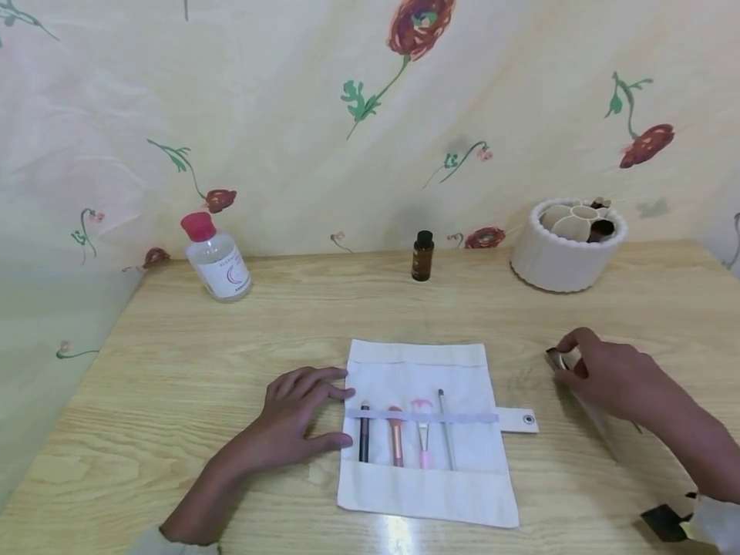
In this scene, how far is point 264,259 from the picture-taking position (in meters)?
0.698

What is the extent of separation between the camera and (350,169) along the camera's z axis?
53.5 centimetres

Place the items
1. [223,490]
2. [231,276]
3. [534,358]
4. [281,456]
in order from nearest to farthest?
[223,490], [281,456], [534,358], [231,276]

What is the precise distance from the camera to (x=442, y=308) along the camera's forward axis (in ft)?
1.956

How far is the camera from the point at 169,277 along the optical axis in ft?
2.232

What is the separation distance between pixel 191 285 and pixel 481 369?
523 millimetres

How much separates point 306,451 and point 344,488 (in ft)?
0.193

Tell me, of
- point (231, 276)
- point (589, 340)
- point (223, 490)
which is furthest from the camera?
point (231, 276)

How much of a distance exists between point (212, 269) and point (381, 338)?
0.951 feet

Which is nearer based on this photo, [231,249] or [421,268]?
[231,249]

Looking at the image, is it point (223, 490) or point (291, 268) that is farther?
point (291, 268)

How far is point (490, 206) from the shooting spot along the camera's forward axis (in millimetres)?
617

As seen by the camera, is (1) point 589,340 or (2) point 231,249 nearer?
(1) point 589,340

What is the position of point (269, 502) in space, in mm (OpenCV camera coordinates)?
(-115, 284, 407)

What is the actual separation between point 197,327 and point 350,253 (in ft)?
1.010

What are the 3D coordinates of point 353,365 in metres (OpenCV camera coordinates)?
(-0.025, 0.139, 0.520)

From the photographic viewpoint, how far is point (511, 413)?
46.2cm

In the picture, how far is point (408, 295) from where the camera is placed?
2.024ft

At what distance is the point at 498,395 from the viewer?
49.3cm

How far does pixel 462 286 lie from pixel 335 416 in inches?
12.25

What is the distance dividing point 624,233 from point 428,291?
10.99 inches

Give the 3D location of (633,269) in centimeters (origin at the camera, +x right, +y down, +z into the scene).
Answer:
(41.1, -1.4, 62.0)

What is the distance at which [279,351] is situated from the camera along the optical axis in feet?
1.798
